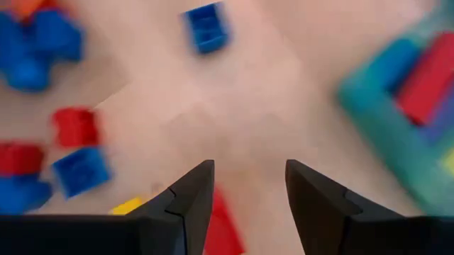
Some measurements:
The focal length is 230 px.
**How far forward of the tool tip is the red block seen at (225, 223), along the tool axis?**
1.8 in.

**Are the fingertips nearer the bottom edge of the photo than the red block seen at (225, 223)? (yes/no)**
No.

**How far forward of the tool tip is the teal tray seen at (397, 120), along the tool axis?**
2.5 in.

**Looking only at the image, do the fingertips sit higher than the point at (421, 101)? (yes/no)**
No.

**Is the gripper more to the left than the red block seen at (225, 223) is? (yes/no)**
No.

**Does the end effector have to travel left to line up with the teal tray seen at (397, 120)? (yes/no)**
No.

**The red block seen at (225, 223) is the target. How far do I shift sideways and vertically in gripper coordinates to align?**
Left by 0.5 in and down by 3.0 in.

